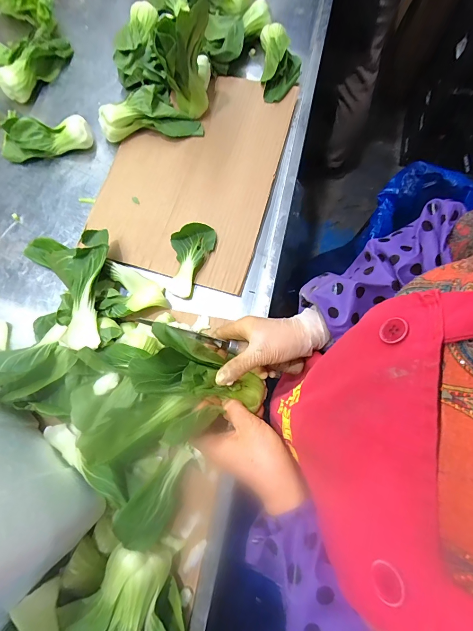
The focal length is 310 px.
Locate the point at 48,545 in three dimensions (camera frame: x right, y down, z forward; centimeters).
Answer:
(-16.8, 20.6, 27.6)

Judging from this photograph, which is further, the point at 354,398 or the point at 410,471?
the point at 354,398

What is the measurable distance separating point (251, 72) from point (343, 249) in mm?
678

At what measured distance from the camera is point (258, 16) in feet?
1.81

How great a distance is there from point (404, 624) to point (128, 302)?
426 mm

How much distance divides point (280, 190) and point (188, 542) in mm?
541

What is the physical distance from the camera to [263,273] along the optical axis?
0.49 metres

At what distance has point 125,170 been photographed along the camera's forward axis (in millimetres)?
525

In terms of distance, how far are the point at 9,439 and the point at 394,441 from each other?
39.2 cm

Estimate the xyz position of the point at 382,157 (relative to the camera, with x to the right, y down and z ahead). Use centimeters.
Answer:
(63.9, -69.1, 134.9)

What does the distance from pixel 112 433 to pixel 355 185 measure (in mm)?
1367

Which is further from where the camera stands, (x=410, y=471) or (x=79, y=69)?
(x=79, y=69)

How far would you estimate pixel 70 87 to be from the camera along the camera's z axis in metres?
0.58

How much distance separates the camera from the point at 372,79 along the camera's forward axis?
3.133ft

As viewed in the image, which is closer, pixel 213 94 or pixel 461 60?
pixel 213 94

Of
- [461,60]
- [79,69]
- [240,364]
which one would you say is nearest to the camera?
[240,364]

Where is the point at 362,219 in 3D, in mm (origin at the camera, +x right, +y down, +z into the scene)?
(533, -408, 1312)

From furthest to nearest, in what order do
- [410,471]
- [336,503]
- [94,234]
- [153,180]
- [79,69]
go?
[79,69] → [153,180] → [94,234] → [336,503] → [410,471]

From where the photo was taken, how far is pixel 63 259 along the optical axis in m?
0.47

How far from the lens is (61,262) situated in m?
0.47

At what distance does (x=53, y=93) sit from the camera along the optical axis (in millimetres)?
573

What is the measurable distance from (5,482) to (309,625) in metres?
0.29

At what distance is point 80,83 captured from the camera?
580 mm
